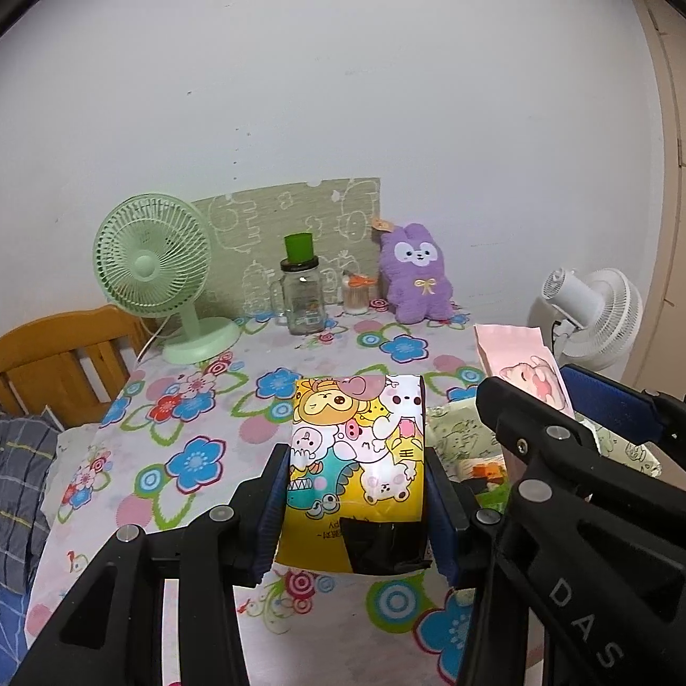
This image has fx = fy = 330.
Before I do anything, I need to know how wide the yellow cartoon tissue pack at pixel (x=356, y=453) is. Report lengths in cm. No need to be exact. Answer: around 4 centimeters
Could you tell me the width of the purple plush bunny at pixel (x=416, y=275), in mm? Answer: around 136 millimeters
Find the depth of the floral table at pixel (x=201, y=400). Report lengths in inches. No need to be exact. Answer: around 18 inches
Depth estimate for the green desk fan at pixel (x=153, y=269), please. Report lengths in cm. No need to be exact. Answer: around 41 centimeters
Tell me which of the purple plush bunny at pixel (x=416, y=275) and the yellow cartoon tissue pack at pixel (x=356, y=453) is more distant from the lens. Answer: the purple plush bunny
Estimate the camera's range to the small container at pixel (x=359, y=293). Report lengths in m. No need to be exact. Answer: around 0.65 meters
